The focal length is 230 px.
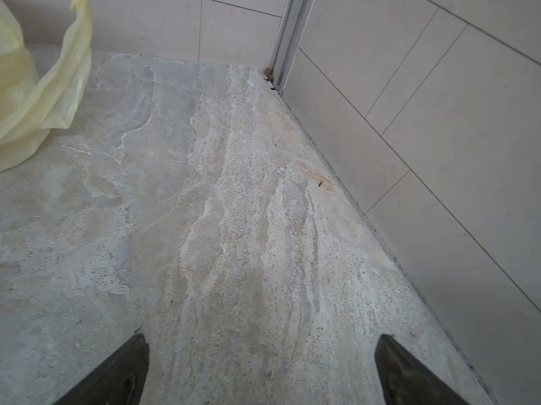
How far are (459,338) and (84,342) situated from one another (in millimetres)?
373

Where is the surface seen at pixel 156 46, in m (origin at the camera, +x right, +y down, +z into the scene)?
(-0.182, -0.229, 0.364)

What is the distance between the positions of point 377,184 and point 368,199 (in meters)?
0.03

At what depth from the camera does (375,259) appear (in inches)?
9.92

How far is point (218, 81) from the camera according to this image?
14.60 inches

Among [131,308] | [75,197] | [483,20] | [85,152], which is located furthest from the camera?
[483,20]

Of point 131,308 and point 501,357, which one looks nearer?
point 131,308

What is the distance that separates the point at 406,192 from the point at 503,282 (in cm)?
12.6

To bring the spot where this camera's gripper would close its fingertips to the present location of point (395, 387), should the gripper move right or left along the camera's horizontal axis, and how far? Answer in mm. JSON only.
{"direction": "right", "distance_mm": 47}

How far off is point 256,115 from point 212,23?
0.17 m

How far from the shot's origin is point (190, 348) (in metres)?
0.15

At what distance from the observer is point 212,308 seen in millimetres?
168

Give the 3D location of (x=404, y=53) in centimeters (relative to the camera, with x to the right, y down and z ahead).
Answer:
(16.2, -16.7, 29.3)

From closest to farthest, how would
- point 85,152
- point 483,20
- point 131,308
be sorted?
point 131,308 → point 85,152 → point 483,20

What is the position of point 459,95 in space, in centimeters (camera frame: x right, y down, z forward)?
(19.7, -10.3, 25.3)

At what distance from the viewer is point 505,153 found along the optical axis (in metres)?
0.23

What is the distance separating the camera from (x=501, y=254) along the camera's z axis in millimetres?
234

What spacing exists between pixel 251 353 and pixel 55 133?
0.859 ft

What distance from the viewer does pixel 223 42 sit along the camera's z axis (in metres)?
0.41

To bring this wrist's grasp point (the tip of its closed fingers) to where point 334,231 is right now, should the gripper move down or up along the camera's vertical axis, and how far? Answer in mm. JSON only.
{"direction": "up", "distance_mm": 24}

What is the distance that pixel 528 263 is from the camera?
220mm

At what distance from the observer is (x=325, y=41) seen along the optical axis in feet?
1.28

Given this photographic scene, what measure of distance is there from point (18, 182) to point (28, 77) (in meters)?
0.08

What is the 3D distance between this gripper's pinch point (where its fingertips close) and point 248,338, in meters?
0.08

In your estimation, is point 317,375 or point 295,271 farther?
point 295,271

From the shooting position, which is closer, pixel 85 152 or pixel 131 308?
pixel 131 308

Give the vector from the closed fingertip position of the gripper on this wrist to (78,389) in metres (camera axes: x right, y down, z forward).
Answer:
(-0.052, -0.004, -0.031)
